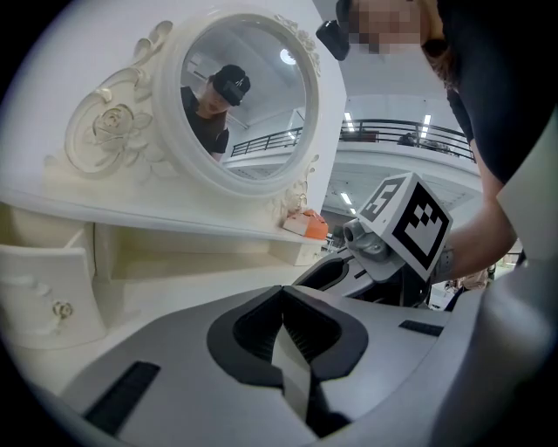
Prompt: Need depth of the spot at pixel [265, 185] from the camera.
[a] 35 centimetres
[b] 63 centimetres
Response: a

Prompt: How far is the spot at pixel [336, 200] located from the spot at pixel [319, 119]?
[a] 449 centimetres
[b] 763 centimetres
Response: a

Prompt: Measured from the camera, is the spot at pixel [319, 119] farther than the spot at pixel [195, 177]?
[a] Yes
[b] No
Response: a

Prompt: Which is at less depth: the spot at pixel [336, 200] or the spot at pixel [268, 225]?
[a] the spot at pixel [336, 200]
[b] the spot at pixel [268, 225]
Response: b

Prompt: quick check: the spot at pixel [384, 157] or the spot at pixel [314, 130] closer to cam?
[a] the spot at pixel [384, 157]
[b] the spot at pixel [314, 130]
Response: b

